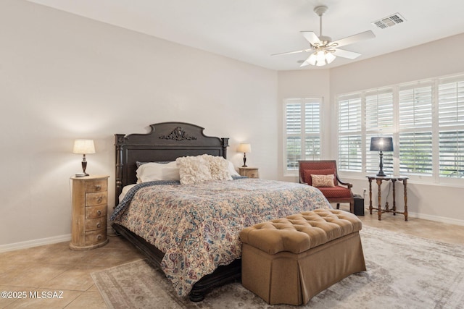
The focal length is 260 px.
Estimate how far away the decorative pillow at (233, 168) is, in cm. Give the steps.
Endpoints: (227, 159), (236, 176)
Actual span ≈ 32.3 cm
Apparent span = √((236 − 227)² + (176 − 159)²) = 19 px
Depth = focal length × actual span ÷ apparent span = 260 × 32.3 ÷ 19 = 442.0 cm
